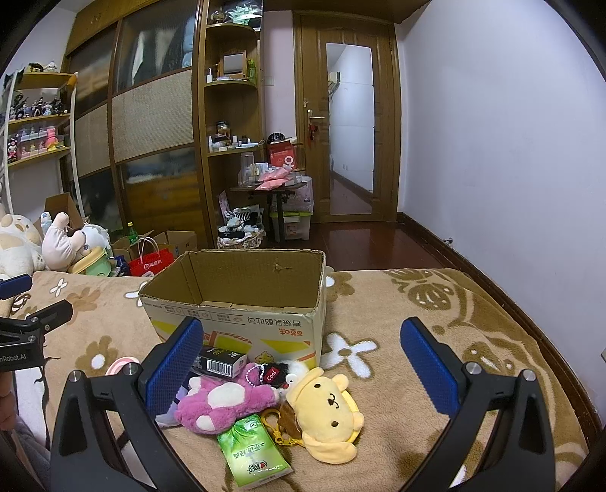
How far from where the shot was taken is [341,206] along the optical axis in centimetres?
206.9

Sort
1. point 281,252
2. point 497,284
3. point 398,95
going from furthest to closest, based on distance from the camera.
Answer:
1. point 398,95
2. point 497,284
3. point 281,252

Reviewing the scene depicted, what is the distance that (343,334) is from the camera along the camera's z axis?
1.081 feet

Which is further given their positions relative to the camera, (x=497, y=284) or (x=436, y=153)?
(x=436, y=153)

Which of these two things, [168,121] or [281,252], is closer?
[281,252]

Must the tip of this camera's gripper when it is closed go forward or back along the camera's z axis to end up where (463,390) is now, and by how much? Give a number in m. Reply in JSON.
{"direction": "back", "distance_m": 0.077}

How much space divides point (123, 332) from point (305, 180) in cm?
132.7

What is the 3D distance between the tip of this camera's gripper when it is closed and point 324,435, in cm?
14.1

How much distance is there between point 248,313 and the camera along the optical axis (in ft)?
0.746

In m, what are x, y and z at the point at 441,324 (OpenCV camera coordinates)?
(0.225, 0.118, 0.315)

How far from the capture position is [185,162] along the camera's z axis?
1260mm

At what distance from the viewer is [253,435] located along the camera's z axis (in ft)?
0.561

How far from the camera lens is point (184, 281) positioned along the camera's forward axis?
36.5 cm

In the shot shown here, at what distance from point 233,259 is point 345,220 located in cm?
182.3

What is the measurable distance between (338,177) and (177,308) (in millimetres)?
1909

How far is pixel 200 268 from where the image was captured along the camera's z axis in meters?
0.386

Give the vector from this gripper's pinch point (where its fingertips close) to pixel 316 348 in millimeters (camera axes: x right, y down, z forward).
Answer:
(15, 74, 120)

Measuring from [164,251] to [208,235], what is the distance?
42.0cm

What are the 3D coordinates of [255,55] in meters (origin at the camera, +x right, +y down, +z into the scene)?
(-0.306, -1.274, 1.103)

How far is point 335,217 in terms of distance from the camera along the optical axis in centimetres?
207.1

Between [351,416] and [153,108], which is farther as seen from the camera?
[153,108]

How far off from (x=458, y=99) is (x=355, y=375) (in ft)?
5.302

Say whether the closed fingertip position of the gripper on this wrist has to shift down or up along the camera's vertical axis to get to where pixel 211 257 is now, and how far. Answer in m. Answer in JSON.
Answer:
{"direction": "up", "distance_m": 0.025}

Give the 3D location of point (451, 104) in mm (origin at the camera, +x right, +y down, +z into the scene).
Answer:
(979, -963, 1067)

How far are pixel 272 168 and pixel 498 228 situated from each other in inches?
52.19

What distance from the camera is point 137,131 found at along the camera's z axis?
1.049 meters

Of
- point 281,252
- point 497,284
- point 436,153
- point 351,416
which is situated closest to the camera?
point 351,416
